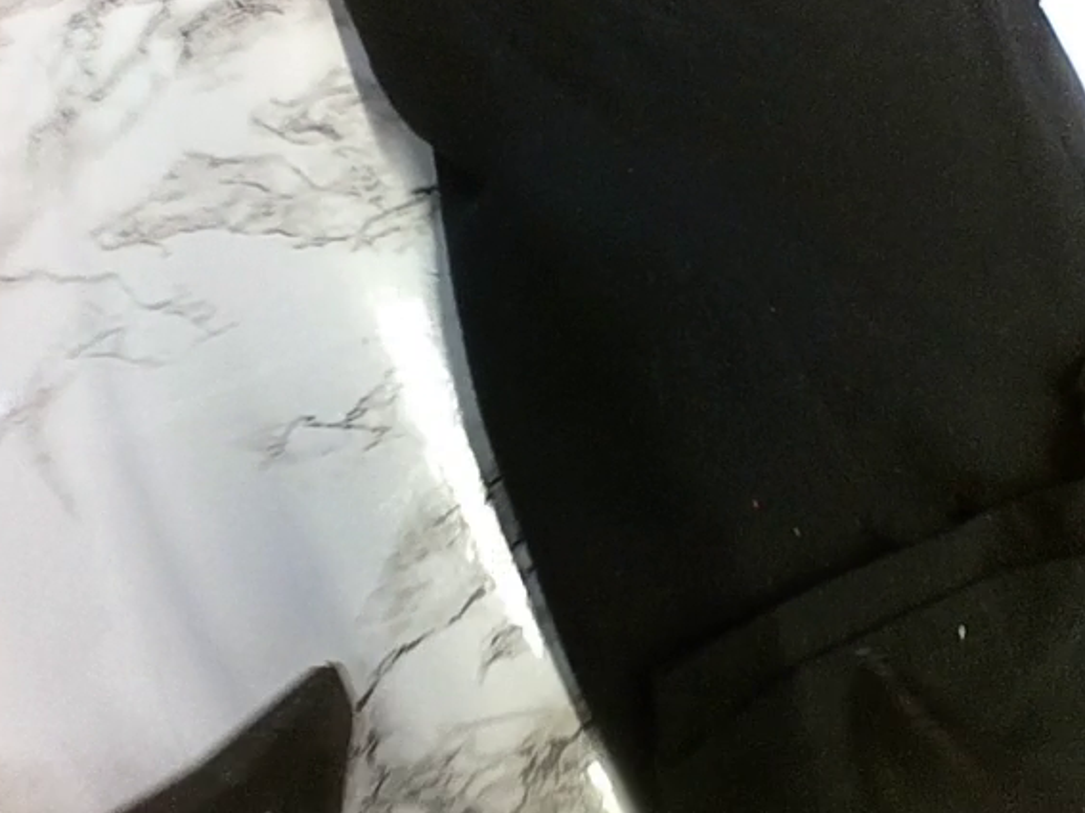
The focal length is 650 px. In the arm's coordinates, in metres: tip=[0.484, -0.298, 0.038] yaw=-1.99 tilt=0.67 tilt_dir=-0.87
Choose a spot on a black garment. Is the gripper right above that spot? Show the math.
Black garment: pixel (833, 358)
Spot straight below the gripper: (556, 663)
Error right in the picture: about 0.063 m
Error up in the picture: about 0.062 m
Picture right, in the arm's axes = (cos(yaw), sin(yaw)) = (cos(-1.99), sin(-1.99)) = (-0.407, -0.913)
Picture up, in the arm's axes = (-sin(yaw), cos(yaw)) = (0.913, -0.407)
Move = error right * picture right + error up * picture up = 0.063 * (-0.407, -0.913) + 0.062 * (0.913, -0.407) = (0.031, -0.083) m
Target = tip + move = (0.484, -0.298) + (0.031, -0.083) = (0.515, -0.381) m
Distance to move = sqrt(0.031^2 + (-0.083)^2) = 0.089 m
Lined up (within 0.02 m)? 0.089 >= 0.02, so no
